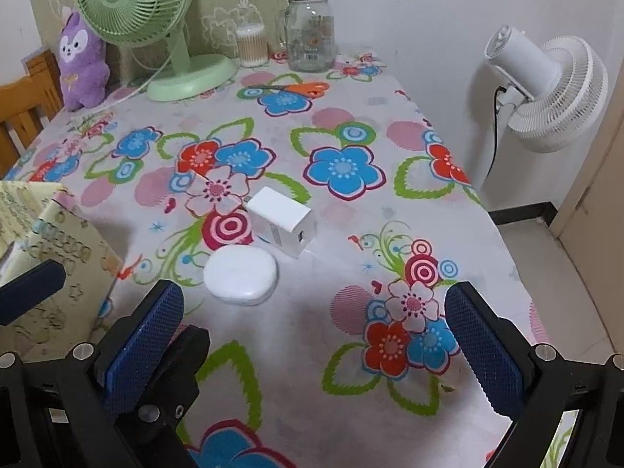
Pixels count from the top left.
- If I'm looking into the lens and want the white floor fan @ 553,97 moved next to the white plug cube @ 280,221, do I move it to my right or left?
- Right
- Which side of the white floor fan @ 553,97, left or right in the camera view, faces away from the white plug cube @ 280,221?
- Right
